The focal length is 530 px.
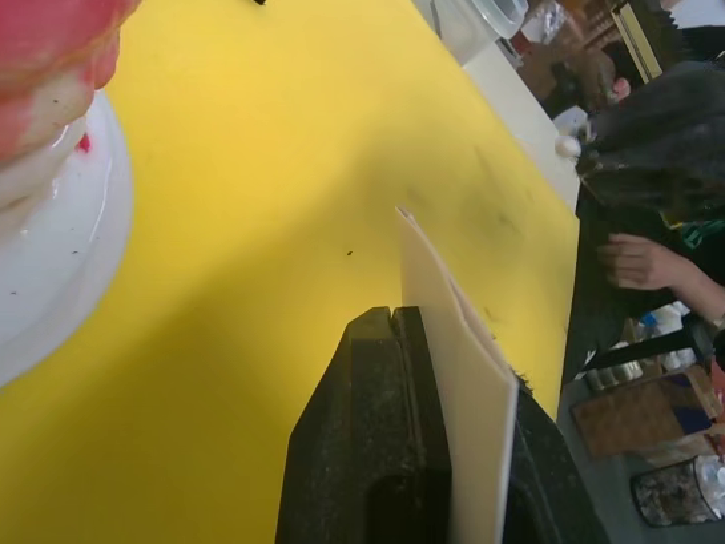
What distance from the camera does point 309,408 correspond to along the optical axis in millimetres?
66

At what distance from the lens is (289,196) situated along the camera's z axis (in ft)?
0.593

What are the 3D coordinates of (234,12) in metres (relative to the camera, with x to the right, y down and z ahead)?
(-0.051, -0.104, 0.213)

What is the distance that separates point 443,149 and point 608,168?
0.180m

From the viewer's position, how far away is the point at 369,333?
0.076 meters

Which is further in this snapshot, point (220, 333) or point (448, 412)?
point (220, 333)

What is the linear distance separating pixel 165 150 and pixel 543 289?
221 mm

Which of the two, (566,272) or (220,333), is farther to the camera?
(566,272)

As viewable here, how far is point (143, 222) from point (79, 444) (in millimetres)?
57

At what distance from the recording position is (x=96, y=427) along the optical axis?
10.3 centimetres

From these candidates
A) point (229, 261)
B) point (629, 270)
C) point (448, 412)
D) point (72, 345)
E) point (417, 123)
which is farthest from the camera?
point (629, 270)

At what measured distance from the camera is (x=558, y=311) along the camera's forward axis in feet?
0.985

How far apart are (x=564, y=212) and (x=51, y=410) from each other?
0.369 meters

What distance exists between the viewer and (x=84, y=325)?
111 millimetres

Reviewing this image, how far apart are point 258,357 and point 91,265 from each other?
51mm

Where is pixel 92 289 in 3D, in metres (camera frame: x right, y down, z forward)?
(-0.052, 0.003, 0.100)

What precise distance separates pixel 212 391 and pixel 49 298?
0.044 metres

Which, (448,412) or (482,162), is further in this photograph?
(482,162)

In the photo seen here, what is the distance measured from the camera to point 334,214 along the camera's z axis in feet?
0.634

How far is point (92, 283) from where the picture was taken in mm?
100

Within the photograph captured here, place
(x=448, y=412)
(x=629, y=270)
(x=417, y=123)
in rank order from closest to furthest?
(x=448, y=412) → (x=417, y=123) → (x=629, y=270)

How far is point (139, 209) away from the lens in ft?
0.442

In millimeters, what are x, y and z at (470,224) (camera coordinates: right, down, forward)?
(55, -24, 270)
